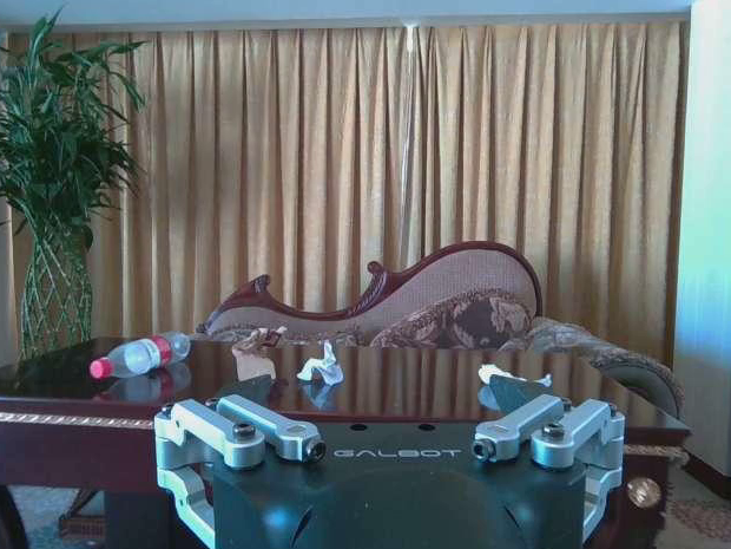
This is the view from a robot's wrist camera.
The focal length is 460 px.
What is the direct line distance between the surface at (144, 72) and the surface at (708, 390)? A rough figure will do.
about 3.5 meters
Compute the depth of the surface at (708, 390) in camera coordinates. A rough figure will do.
about 2.1 meters
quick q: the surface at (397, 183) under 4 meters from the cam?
yes
